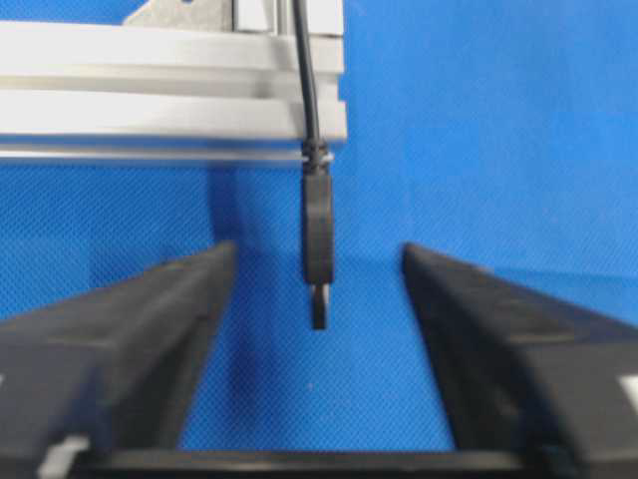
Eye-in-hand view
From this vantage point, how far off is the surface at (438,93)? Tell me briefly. The depth is 212 mm.
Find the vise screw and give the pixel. I can't see the vise screw here.
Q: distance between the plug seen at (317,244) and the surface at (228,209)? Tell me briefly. My estimate is 41 mm.
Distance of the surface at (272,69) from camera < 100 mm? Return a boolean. false
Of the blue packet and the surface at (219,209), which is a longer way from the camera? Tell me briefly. No blue packet in view, so I can't say.
